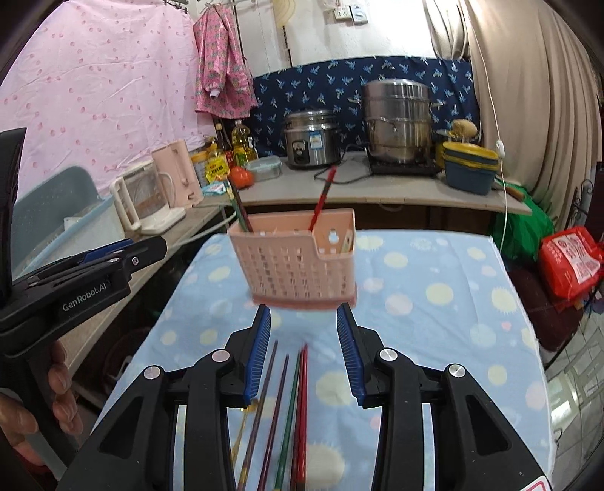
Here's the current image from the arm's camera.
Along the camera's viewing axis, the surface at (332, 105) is 1.015 m out.
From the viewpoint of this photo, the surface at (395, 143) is 0.727 m away.
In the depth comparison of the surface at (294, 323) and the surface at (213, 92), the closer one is the surface at (294, 323).
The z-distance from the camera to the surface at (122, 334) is 0.618 m.
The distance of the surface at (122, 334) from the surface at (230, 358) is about 0.863 m.
